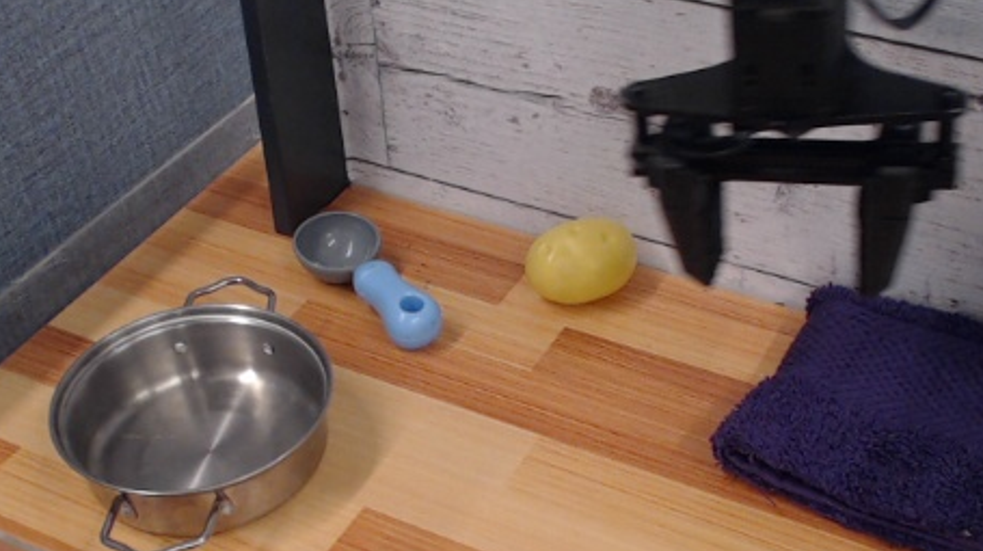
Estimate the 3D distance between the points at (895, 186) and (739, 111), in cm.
5.2
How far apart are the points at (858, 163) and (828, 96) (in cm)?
2.8
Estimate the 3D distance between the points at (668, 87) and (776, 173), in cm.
4.3
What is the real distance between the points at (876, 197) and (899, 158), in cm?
1.3
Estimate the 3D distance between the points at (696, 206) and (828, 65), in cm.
6.4
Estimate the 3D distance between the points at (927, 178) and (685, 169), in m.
0.07
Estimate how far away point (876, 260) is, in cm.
41.8
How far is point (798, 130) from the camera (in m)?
0.39
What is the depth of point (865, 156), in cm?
40.2
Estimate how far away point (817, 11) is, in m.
0.36
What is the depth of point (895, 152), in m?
0.40
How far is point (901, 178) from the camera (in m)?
0.39
